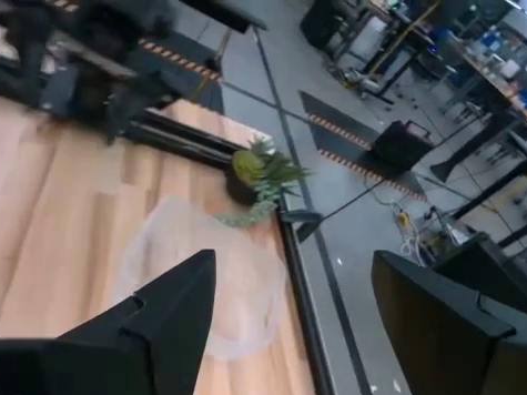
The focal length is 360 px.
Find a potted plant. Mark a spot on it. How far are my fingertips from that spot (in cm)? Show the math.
Where the fingertips would meet: pixel (299, 263), depth ≈ 10.9 cm
Potted plant: pixel (261, 171), depth ≈ 63.8 cm
Ahead = object depth - fingertip depth = 63.8 - 10.9 = 52.9 cm
Right of the fingertips ≈ -1.5 cm
Down from the fingertips ≈ -7.2 cm
Straight-line distance = √(ahead² + right² + down²) = √(52.9² + (-1.5)² + (-7.2)²) = 53.4 cm
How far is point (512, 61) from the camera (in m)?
4.375
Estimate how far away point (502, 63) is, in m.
4.441
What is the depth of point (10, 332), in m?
0.355
